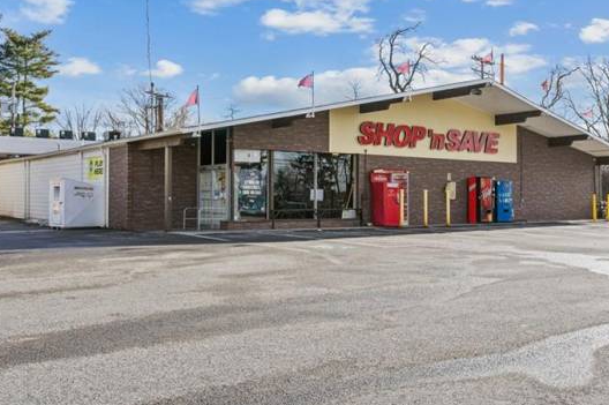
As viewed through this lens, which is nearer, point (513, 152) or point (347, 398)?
point (347, 398)

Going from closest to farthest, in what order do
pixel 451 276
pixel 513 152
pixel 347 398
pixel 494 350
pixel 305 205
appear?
pixel 347 398, pixel 494 350, pixel 451 276, pixel 305 205, pixel 513 152

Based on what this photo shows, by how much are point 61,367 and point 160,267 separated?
5809 mm

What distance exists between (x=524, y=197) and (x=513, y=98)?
5440 millimetres

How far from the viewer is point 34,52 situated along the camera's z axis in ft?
171

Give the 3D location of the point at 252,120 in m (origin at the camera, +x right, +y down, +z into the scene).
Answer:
(-1.58, -2.48, 19.30)

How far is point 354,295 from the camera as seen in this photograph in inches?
310

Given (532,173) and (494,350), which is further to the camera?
(532,173)

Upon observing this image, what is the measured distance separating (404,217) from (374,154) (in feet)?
8.34

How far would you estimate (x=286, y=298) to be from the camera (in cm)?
766

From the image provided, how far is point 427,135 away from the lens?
79.9 feet

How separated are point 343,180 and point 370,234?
13.8 ft

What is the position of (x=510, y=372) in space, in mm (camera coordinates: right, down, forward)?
(1525, 1255, 4660)

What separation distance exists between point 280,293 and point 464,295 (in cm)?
229

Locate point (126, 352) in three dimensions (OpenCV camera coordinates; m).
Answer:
(-1.44, 1.21, 5.18)

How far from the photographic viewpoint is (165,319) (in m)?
6.47

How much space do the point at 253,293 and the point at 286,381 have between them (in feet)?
11.8

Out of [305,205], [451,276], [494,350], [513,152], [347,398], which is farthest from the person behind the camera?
[513,152]

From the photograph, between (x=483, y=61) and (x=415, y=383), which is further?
(x=483, y=61)

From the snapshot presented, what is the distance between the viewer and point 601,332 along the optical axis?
5.85 meters

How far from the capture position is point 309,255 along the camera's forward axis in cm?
1243

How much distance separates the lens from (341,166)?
876 inches

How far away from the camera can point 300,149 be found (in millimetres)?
21104
